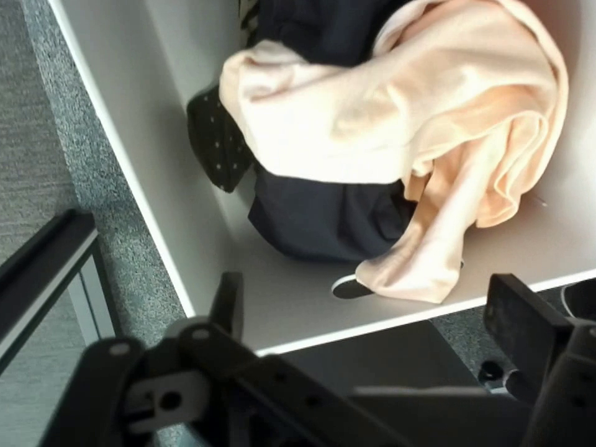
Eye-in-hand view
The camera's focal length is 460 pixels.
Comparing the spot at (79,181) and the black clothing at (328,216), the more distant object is the spot at (79,181).
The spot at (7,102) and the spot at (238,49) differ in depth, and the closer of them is the spot at (238,49).
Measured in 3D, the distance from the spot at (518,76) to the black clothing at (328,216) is 132mm.
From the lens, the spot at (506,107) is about 256mm away.
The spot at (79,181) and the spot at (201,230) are 859mm apart.
